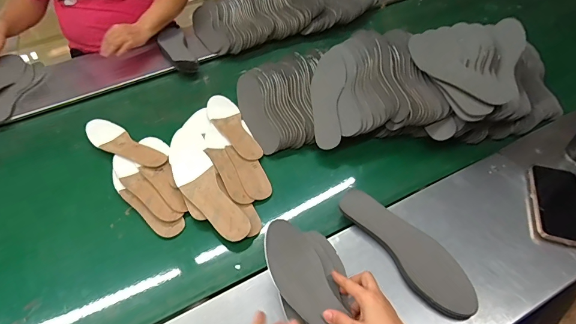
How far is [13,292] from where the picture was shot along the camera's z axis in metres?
0.601

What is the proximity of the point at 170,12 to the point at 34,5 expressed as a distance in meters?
0.436

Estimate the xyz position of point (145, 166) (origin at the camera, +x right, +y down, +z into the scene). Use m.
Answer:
(-0.311, 0.009, 0.761)

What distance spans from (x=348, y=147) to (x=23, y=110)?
905 mm

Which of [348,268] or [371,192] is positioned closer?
[348,268]

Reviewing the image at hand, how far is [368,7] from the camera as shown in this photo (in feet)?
3.653

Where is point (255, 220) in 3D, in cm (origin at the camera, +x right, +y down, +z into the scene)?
(-6.0, 10.9, 65.4)

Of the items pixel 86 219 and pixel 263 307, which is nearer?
pixel 263 307

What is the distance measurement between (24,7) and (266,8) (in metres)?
0.730

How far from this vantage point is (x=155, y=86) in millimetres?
995

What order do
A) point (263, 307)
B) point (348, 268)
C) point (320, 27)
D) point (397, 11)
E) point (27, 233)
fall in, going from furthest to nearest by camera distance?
point (397, 11)
point (320, 27)
point (27, 233)
point (348, 268)
point (263, 307)

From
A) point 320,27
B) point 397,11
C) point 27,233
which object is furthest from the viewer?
point 397,11

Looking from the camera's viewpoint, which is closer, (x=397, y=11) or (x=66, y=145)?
(x=66, y=145)

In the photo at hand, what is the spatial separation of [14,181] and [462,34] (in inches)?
41.65

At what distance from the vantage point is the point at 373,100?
2.472ft

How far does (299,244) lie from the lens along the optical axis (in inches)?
21.78

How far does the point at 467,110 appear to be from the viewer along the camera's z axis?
683 millimetres

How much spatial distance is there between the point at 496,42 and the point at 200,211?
0.715 m

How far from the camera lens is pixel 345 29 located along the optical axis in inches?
44.55

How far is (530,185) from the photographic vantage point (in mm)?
640

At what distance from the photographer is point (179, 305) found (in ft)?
1.868

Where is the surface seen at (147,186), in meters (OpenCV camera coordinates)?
(-0.289, 0.050, 0.717)

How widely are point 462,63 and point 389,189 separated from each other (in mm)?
306
